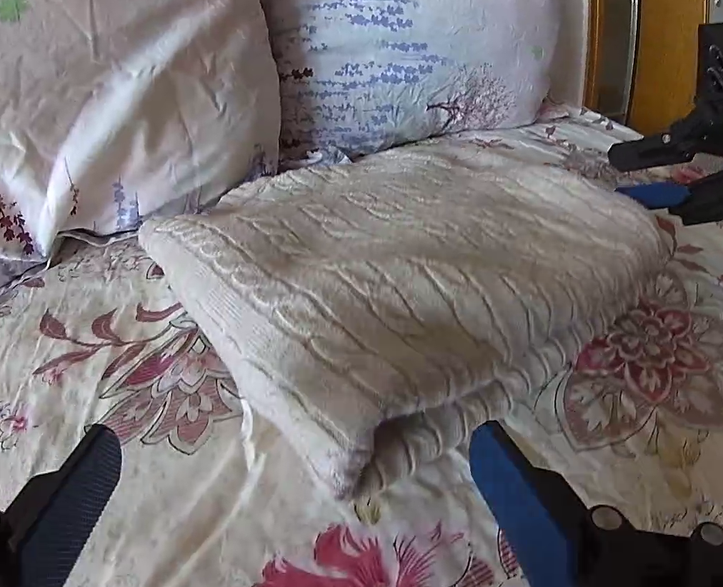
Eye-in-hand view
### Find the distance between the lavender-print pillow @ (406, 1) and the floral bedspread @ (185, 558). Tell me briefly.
About 42.2 cm.

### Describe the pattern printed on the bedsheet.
Large flowers and leaves

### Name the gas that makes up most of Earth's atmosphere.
Nitrogen

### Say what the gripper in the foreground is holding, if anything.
Nothing

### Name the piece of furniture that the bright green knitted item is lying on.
A bed, but the knitted item is cream

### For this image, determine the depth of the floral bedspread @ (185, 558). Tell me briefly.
I'd say 12.5 cm.

